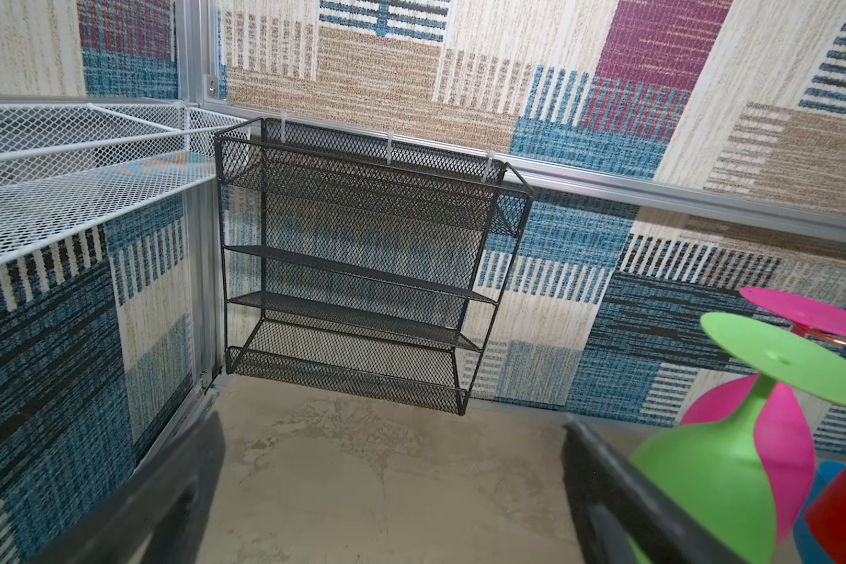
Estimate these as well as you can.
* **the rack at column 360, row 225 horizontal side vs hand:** Left
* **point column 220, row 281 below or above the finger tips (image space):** Above
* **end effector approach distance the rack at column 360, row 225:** 42.6 cm
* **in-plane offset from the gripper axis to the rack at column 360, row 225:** 4.1 cm left, then 13.2 cm down
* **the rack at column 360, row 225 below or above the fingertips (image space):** Above
